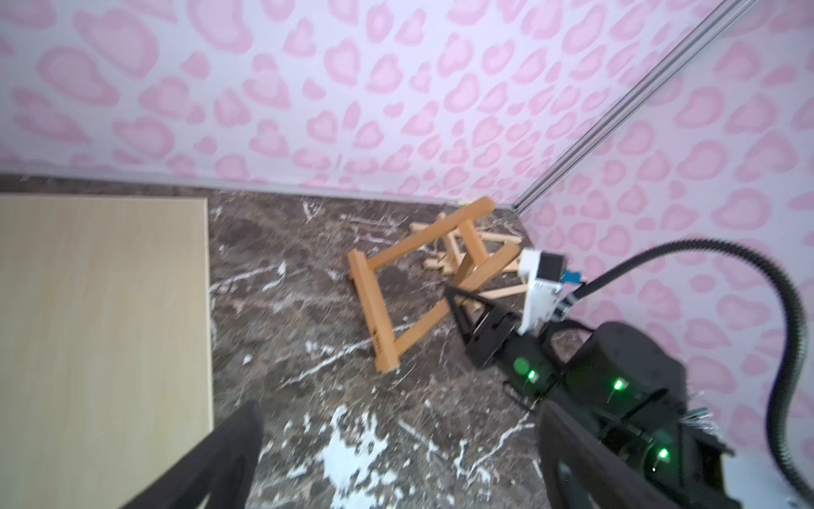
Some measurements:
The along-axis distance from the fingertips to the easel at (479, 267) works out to 27 cm.
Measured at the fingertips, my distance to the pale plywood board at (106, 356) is 42 cm.
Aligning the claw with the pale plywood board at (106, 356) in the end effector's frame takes 34 cm left and 16 cm down.
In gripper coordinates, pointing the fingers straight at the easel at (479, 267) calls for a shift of 11 cm right and 10 cm down.
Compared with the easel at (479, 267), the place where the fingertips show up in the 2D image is lower.
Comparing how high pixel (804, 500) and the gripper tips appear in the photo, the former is lower.
